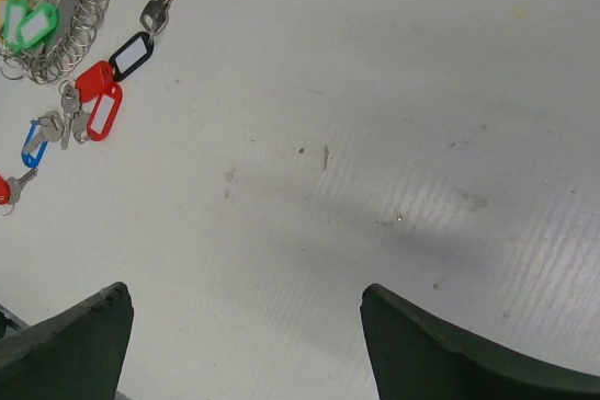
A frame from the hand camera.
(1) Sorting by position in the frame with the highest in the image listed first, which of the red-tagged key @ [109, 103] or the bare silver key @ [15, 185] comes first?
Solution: The red-tagged key
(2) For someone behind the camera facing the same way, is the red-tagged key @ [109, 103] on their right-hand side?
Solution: No
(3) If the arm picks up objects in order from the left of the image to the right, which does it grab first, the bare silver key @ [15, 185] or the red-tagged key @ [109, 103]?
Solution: The bare silver key
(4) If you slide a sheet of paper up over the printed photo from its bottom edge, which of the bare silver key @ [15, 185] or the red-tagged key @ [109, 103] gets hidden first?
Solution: The bare silver key
